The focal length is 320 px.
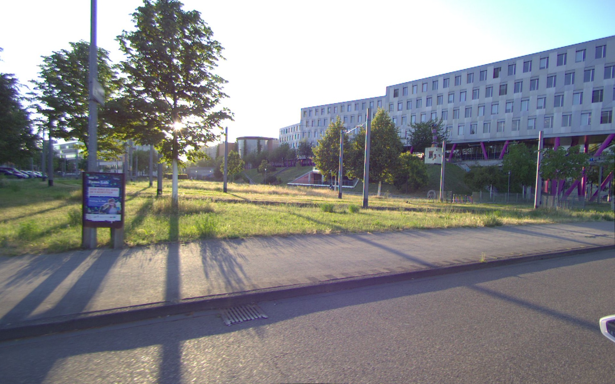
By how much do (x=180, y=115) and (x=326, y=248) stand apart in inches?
311

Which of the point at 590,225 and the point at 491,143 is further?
the point at 491,143

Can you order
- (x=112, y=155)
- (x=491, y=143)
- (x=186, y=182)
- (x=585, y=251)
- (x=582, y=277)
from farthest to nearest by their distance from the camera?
1. (x=491, y=143)
2. (x=186, y=182)
3. (x=112, y=155)
4. (x=585, y=251)
5. (x=582, y=277)

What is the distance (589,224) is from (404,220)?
1007 cm

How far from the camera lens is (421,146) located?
6687 cm

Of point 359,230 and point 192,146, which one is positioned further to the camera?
point 192,146

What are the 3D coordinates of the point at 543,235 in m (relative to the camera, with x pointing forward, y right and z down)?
(11.07, 8.21, 1.40)

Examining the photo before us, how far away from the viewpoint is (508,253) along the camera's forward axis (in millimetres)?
7550

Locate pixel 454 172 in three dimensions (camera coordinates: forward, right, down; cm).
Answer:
(5860, 2679, -396)

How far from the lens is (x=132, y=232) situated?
7.44m

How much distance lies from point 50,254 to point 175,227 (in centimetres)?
313

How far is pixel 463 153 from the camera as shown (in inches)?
3028

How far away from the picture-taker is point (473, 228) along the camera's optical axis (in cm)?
1144

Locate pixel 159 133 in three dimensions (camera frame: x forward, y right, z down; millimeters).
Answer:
(12347, -5880, -2304)

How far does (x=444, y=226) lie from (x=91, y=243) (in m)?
10.5

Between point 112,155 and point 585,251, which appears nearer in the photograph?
point 585,251

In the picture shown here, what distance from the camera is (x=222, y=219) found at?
431 inches

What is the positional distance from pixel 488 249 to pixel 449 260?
78.1 inches

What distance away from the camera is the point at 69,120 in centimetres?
1649

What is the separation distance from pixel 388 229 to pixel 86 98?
27.4 ft

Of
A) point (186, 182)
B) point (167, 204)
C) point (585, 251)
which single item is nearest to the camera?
point (585, 251)

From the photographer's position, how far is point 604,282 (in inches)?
227

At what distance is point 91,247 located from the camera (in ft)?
19.8
